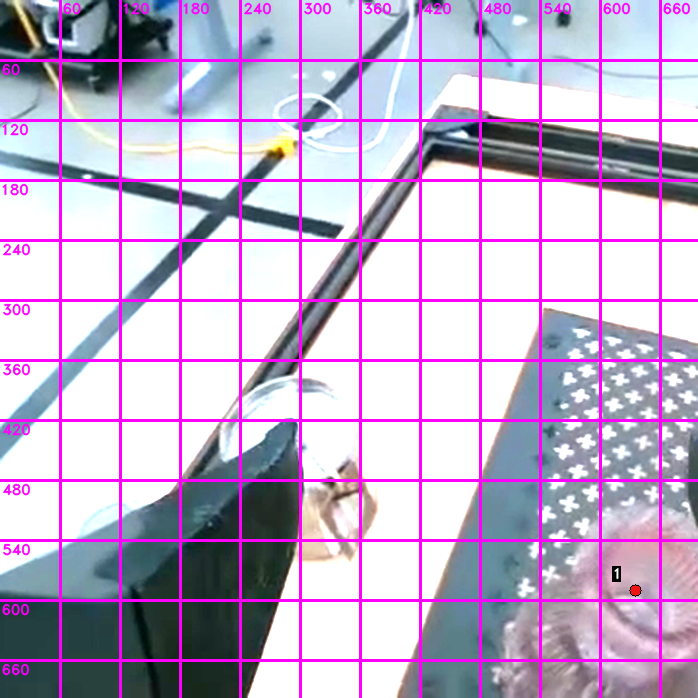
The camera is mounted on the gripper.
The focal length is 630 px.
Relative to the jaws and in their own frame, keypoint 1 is 3.5 cm right, 4.9 cm down and 2.6 cm forward.
